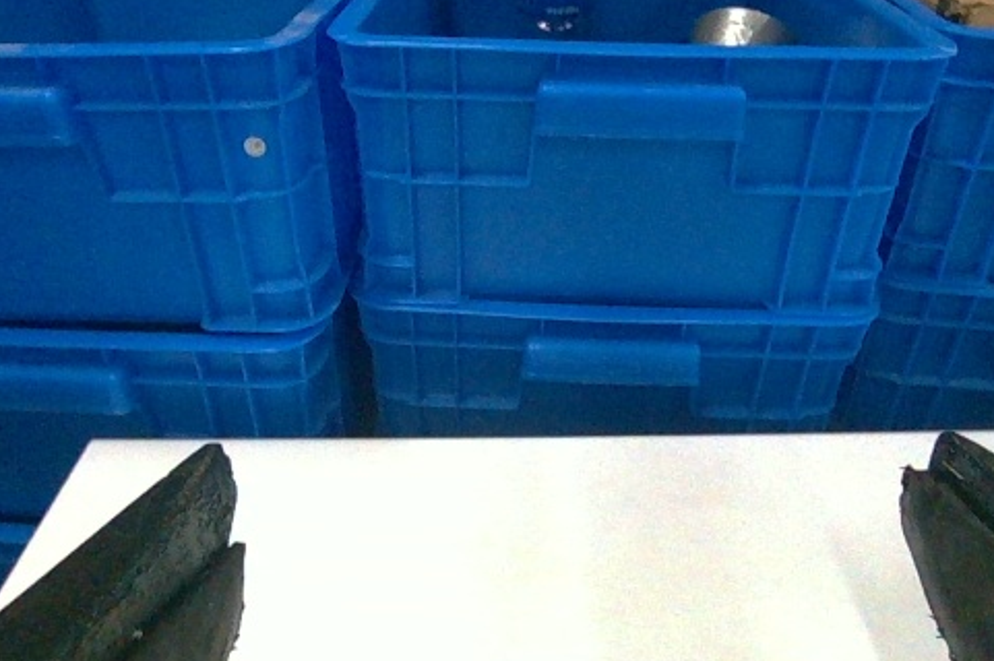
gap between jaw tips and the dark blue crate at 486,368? Approximately 0.424m.
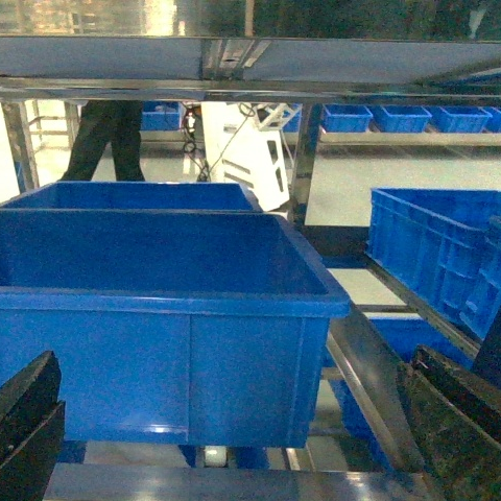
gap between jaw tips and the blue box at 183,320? Approximately 0.266m.
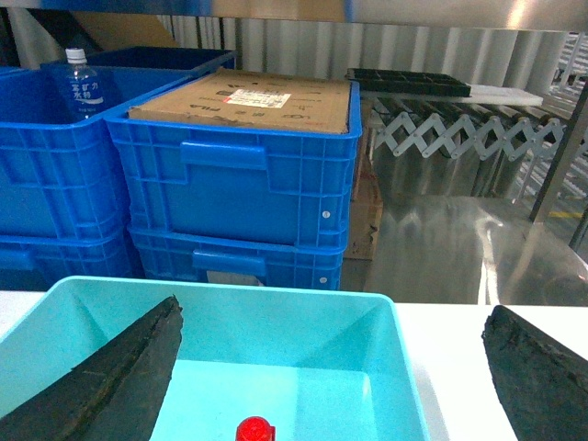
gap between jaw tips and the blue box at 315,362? Approximately 0.309m.
